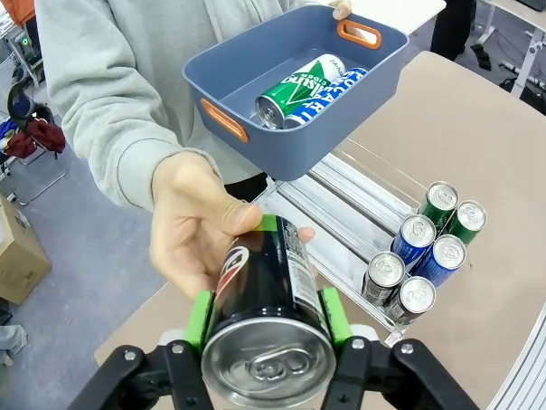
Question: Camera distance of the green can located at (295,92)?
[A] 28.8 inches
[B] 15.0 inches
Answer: [B]

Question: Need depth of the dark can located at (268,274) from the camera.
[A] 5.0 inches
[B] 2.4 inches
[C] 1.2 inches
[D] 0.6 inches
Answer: [A]

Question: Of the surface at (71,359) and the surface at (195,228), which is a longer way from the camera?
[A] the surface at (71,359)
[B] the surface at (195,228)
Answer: [A]

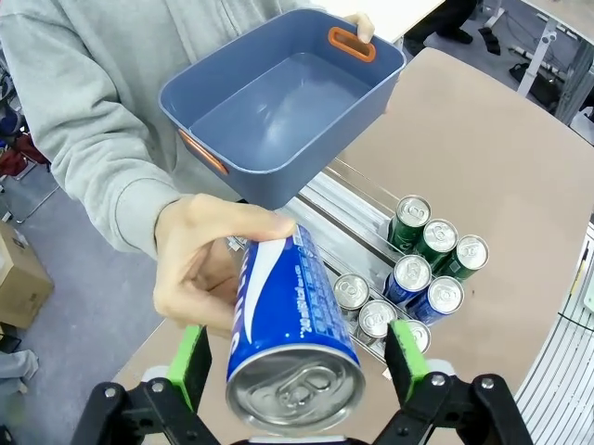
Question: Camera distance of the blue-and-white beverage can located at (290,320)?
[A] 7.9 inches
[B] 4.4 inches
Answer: [B]

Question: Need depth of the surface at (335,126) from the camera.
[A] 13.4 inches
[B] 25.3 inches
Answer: [A]

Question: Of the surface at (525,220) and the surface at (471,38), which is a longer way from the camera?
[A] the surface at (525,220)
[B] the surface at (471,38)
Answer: [B]

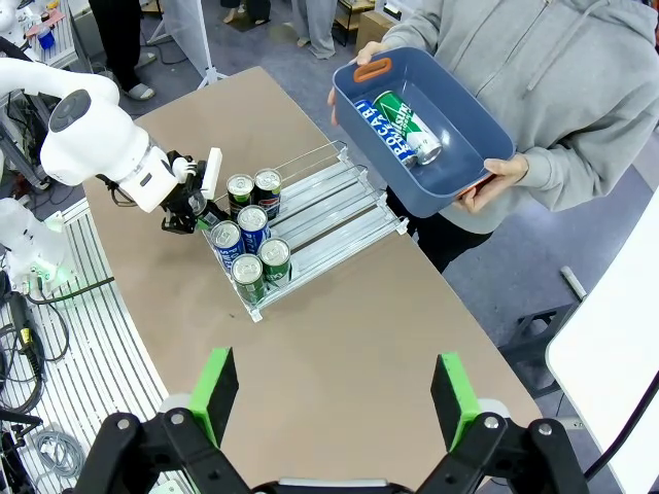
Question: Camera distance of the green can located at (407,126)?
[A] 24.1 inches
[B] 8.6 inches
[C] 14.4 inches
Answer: [A]

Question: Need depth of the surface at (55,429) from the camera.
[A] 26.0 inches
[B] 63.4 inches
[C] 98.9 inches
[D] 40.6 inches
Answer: [A]

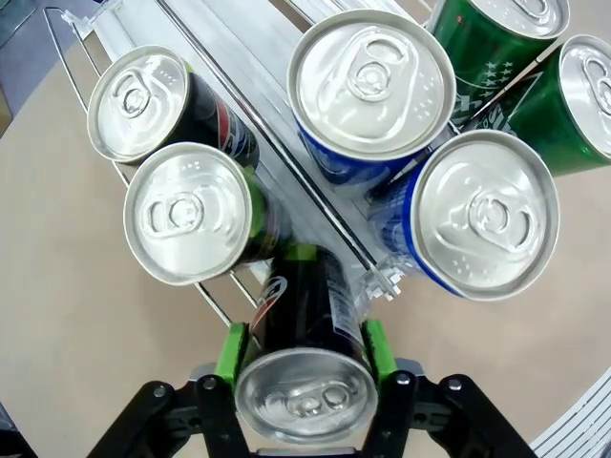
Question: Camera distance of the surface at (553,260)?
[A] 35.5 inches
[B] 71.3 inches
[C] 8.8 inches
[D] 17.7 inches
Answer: [C]

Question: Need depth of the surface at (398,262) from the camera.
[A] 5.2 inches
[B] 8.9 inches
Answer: [B]

